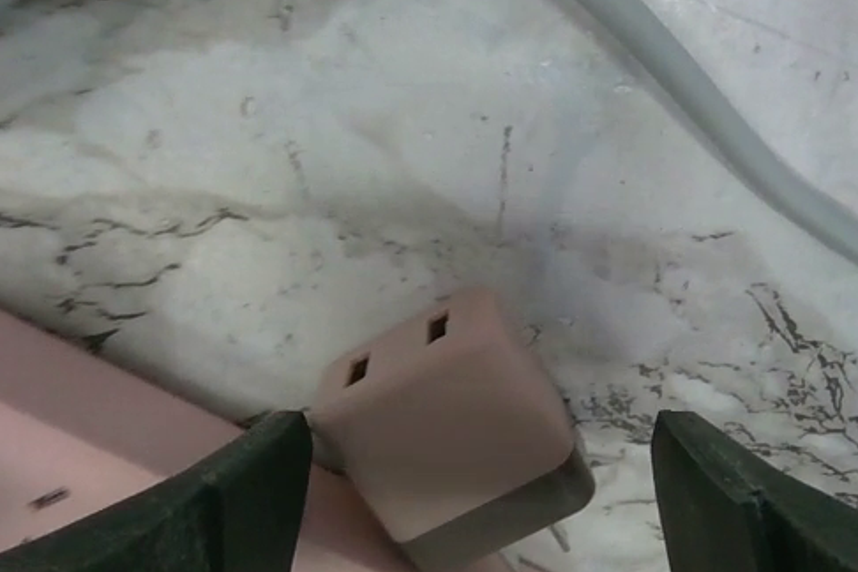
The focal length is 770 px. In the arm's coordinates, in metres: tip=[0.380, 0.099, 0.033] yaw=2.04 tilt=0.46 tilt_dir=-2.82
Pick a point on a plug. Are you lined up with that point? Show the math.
Plug: at (442, 422)
Where the gripper would land: (482, 426)
Error right in the picture: about -0.007 m
Error up in the picture: about 0.006 m
Picture right, in the arm's axes = (cos(yaw), sin(yaw)) = (cos(2.04), sin(2.04)) = (-0.452, 0.892)
Picture up, in the arm's axes = (-sin(yaw), cos(yaw)) = (-0.892, -0.452)
Move = error right * picture right + error up * picture up = -0.007 * (-0.452, 0.892) + 0.006 * (-0.892, -0.452) = (-0.002, -0.009) m
Goal = tip + move = (0.380, 0.099) + (-0.002, -0.009) = (0.378, 0.090) m
Distance to move = sqrt((-0.002)^2 + (-0.009)^2) = 0.009 m
Lined up (within 0.02 m)? 0.009 < 0.02, so yes
